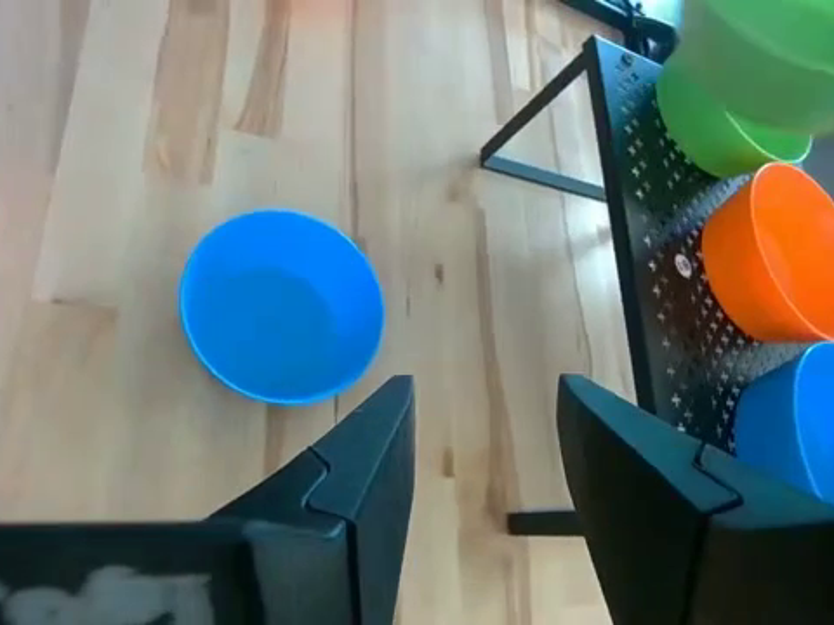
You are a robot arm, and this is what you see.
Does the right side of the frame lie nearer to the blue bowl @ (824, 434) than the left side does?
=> Yes
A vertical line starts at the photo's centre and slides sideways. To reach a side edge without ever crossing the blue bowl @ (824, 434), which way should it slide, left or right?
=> Left
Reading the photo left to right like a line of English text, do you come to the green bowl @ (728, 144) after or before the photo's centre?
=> After
